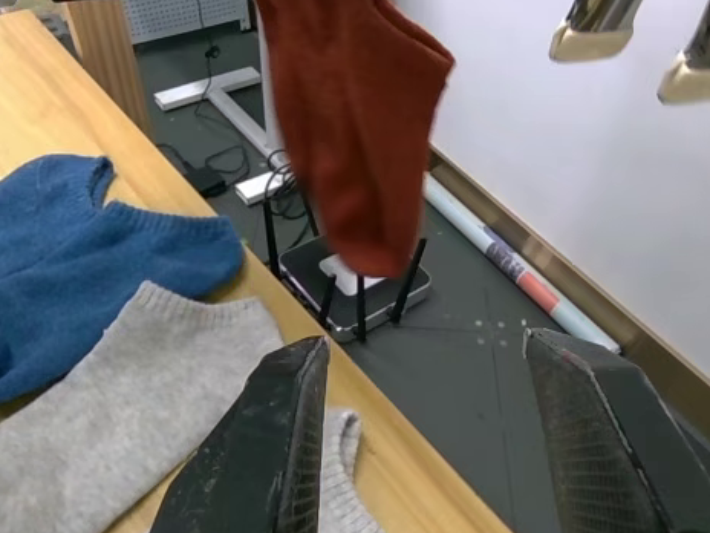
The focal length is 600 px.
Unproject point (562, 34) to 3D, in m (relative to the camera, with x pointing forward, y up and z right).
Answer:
(0.152, 0.060, 0.054)

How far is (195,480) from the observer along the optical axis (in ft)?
0.215

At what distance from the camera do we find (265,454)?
67mm

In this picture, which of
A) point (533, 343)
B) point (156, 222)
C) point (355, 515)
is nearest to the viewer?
point (533, 343)

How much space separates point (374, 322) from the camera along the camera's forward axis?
1133 mm

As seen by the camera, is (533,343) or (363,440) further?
(363,440)

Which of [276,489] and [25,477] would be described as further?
[25,477]

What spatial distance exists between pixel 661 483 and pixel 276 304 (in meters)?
0.292

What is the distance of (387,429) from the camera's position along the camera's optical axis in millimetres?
289

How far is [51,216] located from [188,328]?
0.135m

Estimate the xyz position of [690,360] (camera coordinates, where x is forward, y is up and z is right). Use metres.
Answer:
(1.008, -0.166, 0.590)

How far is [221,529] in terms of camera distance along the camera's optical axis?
0.195ft

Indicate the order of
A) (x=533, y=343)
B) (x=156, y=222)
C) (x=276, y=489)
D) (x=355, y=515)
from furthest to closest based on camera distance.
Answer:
(x=156, y=222), (x=355, y=515), (x=533, y=343), (x=276, y=489)

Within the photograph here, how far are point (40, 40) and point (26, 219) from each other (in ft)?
0.769

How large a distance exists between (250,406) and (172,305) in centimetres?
25.6

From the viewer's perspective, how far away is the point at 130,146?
0.439 m

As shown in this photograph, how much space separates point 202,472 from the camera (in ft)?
0.218

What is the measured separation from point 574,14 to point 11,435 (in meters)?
0.286

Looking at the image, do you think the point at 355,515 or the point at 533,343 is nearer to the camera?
the point at 533,343

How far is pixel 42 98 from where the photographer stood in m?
0.475

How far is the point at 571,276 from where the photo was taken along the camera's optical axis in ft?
3.859

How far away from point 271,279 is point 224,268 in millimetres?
28

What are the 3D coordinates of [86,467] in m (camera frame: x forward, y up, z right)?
(0.272, -0.093, -0.123)
